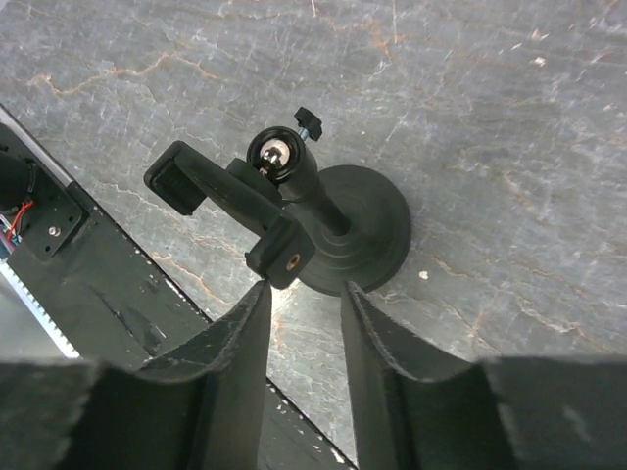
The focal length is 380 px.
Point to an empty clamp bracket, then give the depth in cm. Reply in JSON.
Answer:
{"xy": [230, 201], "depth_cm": 15.8}

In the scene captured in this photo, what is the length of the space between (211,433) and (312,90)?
0.350 meters

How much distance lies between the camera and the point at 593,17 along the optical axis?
0.311 metres

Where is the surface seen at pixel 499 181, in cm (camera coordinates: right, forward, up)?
(15.1, 30.6, 4.4)

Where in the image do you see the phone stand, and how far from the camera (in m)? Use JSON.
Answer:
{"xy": [358, 246], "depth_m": 0.314}

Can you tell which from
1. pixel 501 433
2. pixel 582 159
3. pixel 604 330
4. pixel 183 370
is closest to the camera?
pixel 501 433

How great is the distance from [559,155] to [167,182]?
0.291 meters

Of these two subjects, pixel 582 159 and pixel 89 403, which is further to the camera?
pixel 582 159

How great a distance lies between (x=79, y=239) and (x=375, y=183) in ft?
1.022

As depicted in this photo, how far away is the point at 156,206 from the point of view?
386mm

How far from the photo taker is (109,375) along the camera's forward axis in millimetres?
36

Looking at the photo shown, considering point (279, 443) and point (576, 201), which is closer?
point (576, 201)

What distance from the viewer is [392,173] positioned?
330 millimetres

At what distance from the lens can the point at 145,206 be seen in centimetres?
38.9

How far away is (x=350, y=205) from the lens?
0.319 meters

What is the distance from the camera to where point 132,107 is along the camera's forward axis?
0.417 m

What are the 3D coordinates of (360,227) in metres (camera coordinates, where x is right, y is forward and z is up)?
(0.039, 0.314, 0.007)

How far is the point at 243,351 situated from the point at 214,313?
10.96 inches

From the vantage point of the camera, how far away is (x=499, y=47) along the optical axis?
0.326 metres
